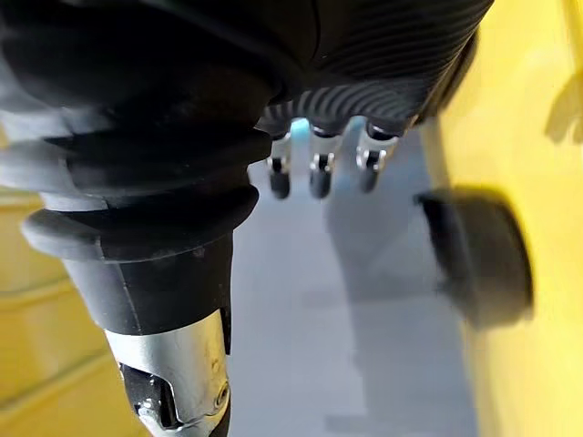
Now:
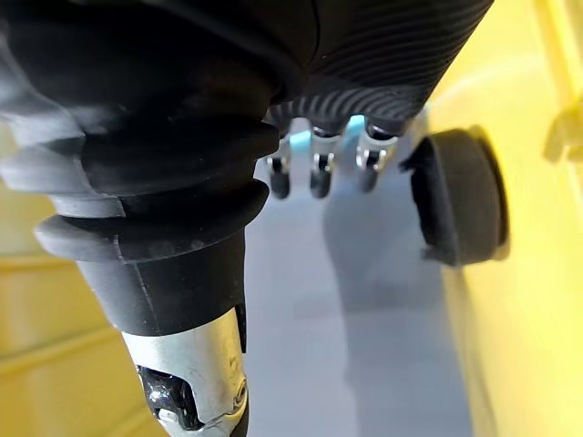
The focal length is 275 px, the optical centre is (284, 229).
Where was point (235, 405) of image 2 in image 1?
on the gripper
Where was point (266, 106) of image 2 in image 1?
on the gripper
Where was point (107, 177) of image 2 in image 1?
on the gripper
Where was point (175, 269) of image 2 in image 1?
on the gripper
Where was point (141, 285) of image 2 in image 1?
on the gripper
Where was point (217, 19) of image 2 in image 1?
on the gripper
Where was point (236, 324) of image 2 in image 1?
on the gripper
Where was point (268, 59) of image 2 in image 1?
on the gripper
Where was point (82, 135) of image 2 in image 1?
on the gripper
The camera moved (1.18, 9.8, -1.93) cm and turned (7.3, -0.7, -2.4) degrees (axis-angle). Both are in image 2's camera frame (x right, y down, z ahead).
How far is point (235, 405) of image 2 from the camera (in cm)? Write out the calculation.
Match in image 1: it moves with the camera, so can't triangulate
Depth ≈ 9.8 cm
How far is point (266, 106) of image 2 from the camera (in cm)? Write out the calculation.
Match in image 1: it moves with the camera, so can't triangulate
Depth ≈ 6.5 cm
